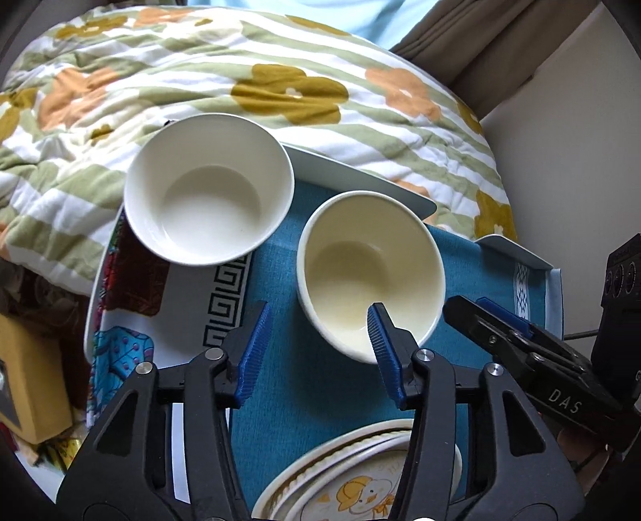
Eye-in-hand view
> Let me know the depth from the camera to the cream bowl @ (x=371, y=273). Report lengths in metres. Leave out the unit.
0.199
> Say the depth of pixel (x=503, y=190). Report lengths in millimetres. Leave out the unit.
691
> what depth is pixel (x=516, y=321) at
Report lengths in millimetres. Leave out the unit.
138
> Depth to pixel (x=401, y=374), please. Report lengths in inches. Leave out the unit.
2.8
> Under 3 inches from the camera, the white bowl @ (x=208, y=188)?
No
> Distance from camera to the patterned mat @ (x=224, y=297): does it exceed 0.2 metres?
No
